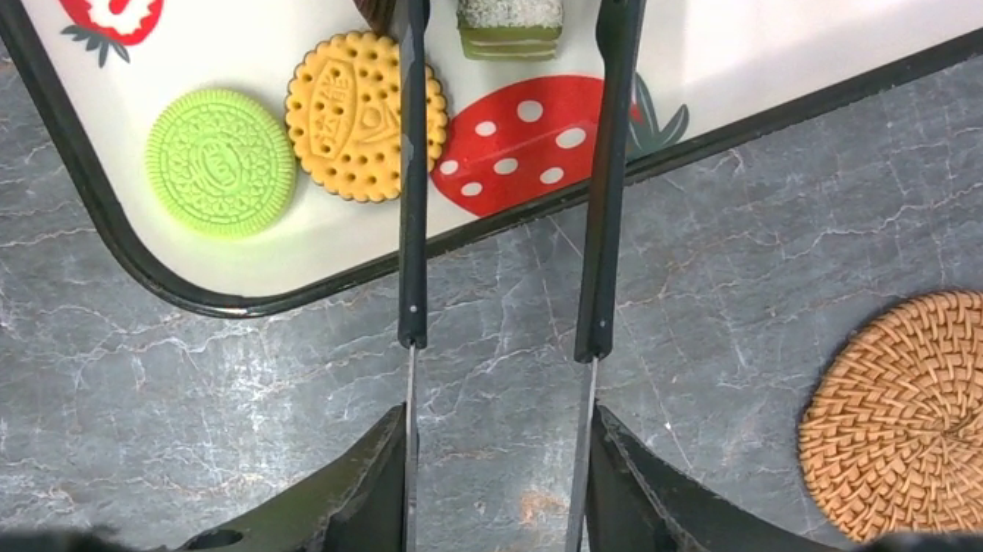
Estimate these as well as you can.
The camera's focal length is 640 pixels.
Q1. What's the actual width across the green macaron?
A1. Roughly 44 mm.

Q2. How far is the green macaron near 223,169 located from the tray near 754,57?
A2. Roughly 167 mm.

Q3. What's the 3D distance the woven coaster near 944,417 to the green cake slice near 495,37?
A3. Roughly 194 mm.

